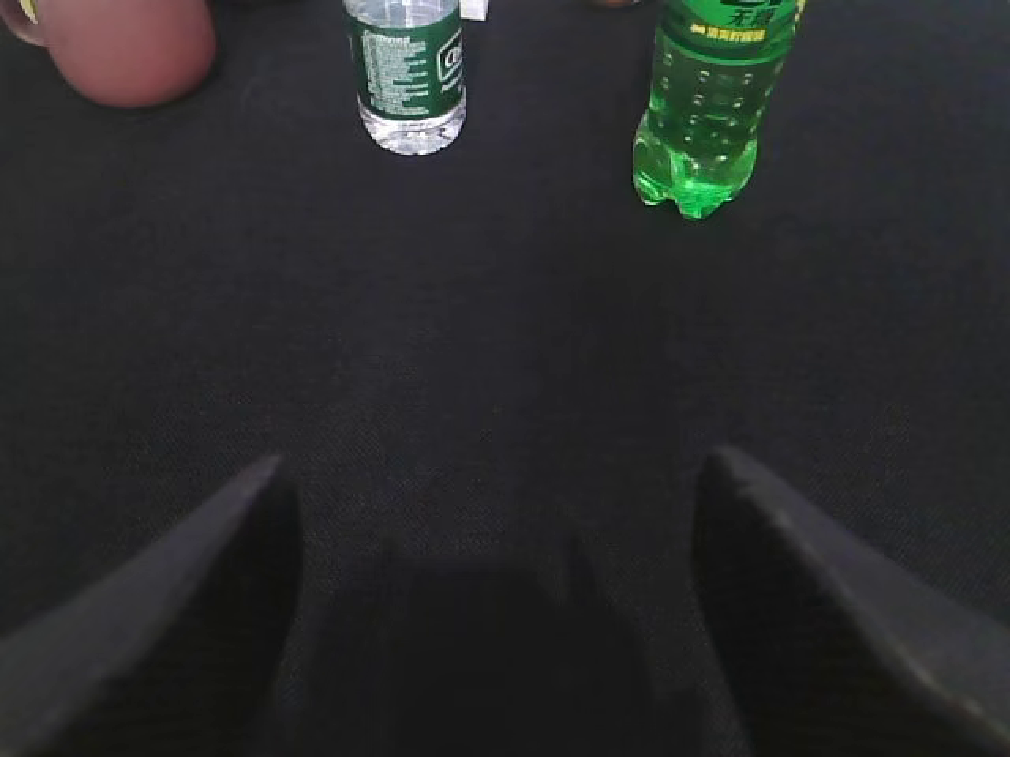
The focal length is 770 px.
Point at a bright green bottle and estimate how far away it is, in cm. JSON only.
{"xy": [714, 98], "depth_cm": 28.8}
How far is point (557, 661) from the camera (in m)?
0.23
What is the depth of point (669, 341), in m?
0.30
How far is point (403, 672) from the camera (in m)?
0.23
